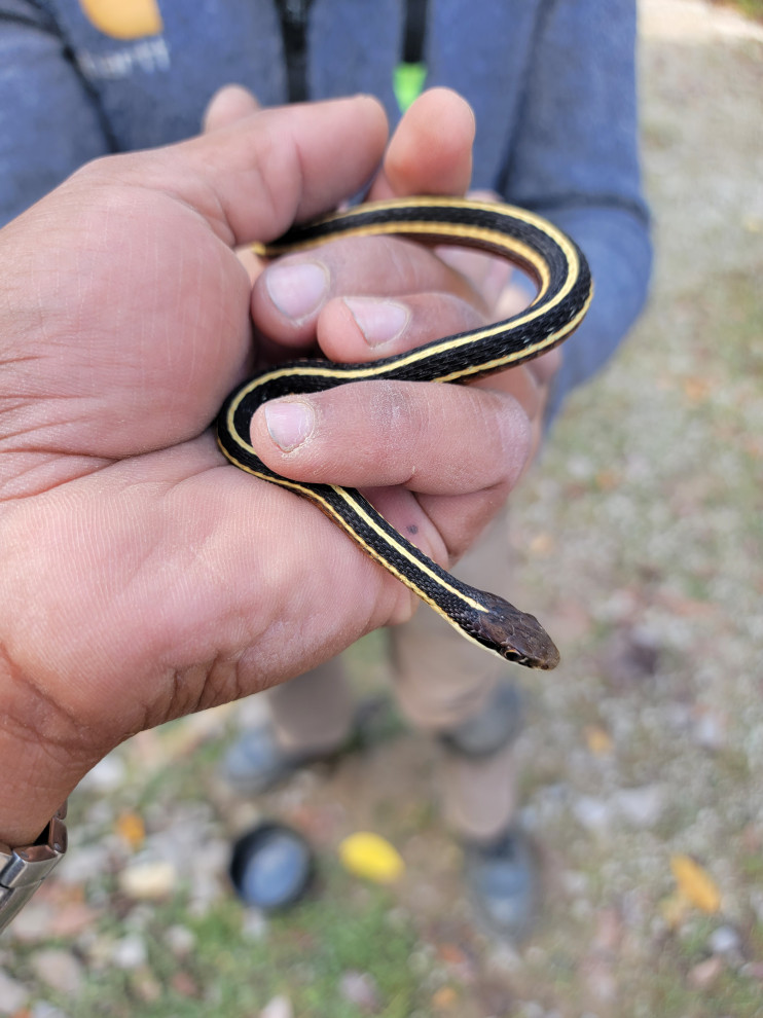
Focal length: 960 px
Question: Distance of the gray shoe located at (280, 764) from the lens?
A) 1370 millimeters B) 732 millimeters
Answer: A

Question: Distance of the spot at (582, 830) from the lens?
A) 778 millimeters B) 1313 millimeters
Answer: B

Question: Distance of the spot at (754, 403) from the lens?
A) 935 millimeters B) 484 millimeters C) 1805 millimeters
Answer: C

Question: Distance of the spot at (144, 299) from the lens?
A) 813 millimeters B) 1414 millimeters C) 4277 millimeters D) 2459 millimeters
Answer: A

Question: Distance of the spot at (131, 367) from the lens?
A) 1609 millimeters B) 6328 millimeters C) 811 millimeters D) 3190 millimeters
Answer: C

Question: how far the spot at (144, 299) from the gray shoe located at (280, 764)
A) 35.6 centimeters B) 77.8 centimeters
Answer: B

